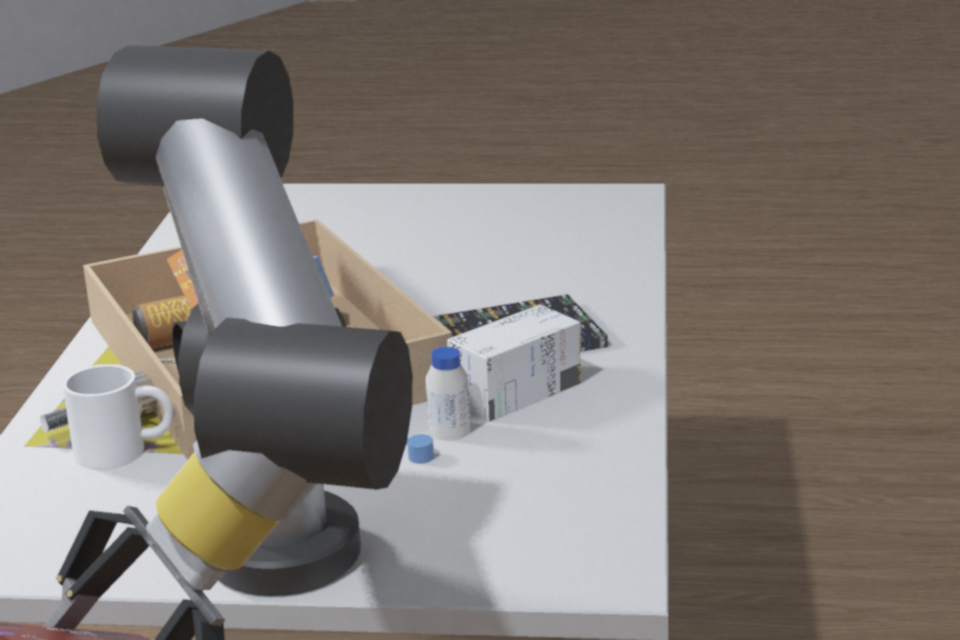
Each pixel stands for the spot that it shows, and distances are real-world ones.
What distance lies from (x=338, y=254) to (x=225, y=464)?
98.2 cm

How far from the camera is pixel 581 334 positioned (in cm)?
191.0

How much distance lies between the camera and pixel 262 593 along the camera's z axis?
1465mm

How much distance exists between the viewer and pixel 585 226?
2.263m

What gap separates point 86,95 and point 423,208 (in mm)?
3159

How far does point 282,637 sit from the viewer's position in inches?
99.24

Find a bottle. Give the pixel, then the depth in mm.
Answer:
(447, 395), 1698 mm

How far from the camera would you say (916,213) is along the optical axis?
4.044 metres

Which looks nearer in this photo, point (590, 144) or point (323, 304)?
point (323, 304)

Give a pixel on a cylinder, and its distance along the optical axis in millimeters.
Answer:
(420, 449), 1670 millimeters

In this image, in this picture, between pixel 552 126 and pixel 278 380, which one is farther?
pixel 552 126

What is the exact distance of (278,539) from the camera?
1.475 metres

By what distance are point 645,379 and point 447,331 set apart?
0.228 meters

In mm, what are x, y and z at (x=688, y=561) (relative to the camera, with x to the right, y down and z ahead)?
(334, 387, 2672)

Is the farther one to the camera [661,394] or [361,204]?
[361,204]

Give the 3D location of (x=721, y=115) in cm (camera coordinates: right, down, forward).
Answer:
(69.8, -59.1, 481.4)

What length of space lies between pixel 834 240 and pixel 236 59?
2.856 m

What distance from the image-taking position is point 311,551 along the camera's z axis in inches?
57.80

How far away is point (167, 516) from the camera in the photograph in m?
1.102
